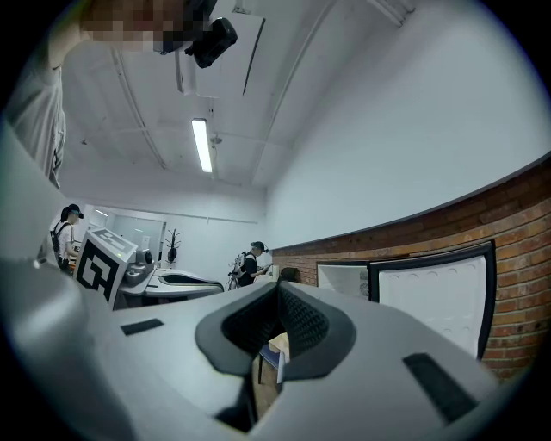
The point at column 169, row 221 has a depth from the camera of 8 ft.
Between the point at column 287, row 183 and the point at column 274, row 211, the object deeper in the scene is the point at column 274, row 211.
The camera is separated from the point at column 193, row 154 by 8 ft.
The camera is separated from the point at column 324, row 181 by 4 ft.
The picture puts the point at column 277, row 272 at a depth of 8 ft.
